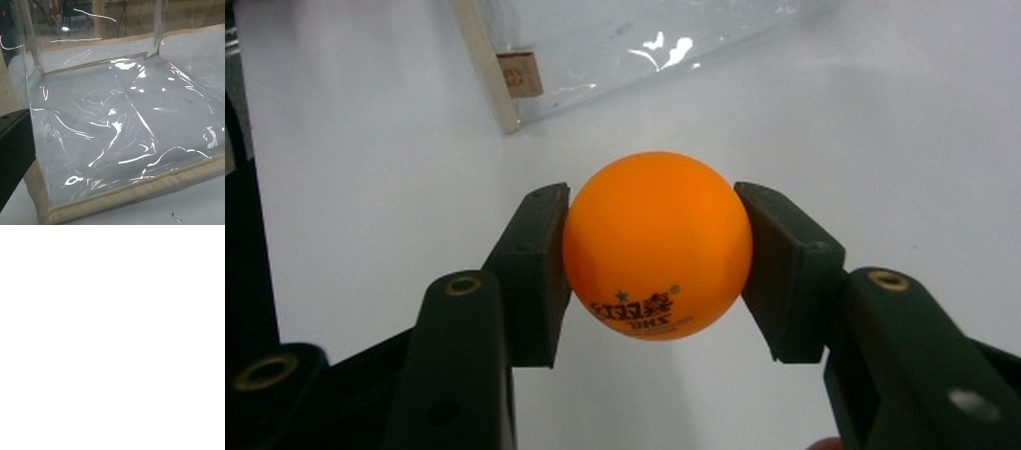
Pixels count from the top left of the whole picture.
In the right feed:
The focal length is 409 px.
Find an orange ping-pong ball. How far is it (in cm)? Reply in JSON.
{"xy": [657, 246], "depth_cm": 8.2}
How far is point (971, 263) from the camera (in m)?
0.206
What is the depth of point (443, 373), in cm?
5.6
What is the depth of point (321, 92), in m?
0.260
